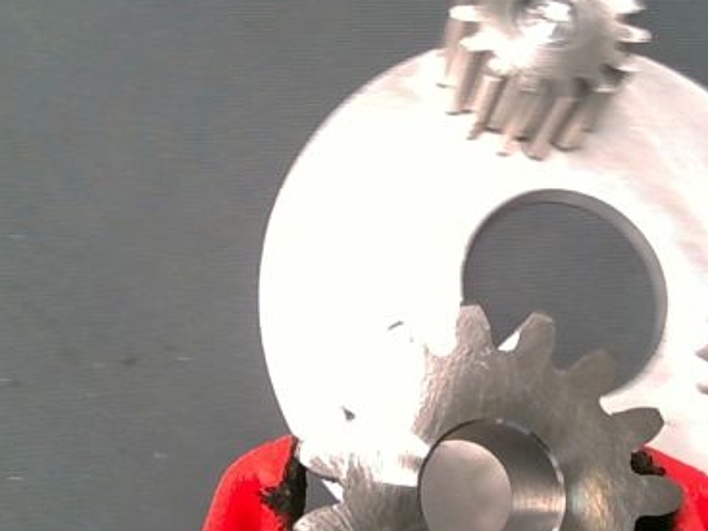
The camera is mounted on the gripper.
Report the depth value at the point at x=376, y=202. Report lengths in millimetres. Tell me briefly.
Measured from the camera, the point at x=376, y=202 is 173 mm away.

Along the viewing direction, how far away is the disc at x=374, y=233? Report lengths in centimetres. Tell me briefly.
The estimated depth of the disc at x=374, y=233 from the camera is 17.1 cm.

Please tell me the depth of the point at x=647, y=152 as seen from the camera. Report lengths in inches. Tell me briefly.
In this image, the depth of the point at x=647, y=152 is roughly 7.1 in.

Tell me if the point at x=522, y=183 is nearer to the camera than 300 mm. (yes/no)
yes

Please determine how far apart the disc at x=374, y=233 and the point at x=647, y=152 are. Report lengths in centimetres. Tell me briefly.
The straight-line distance between the disc at x=374, y=233 and the point at x=647, y=152 is 7.1 cm.

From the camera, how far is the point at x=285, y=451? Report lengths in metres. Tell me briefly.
The point at x=285, y=451 lies at roughly 0.084 m from the camera.

